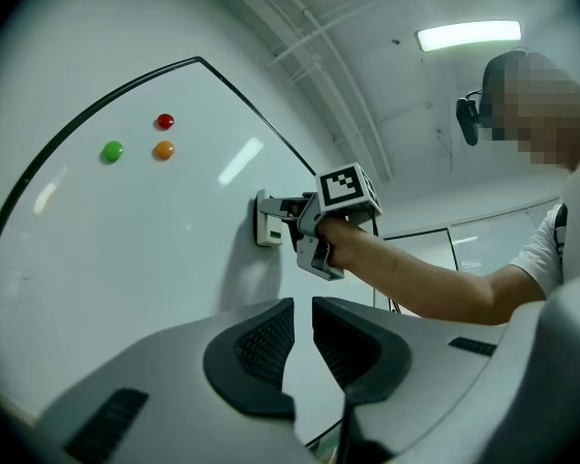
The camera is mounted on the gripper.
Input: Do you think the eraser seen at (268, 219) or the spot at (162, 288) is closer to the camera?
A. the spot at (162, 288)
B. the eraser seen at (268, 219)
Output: A.
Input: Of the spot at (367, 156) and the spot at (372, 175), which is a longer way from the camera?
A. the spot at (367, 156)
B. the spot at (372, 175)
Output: B.
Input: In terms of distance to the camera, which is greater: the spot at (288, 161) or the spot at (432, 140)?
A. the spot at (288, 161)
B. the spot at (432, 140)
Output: B.
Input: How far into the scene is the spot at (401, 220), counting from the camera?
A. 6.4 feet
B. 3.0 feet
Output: A.
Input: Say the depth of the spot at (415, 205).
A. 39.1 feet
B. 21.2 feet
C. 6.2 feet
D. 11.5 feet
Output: C.
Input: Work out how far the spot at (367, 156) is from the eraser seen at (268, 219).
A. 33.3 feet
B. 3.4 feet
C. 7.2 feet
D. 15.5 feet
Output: C.
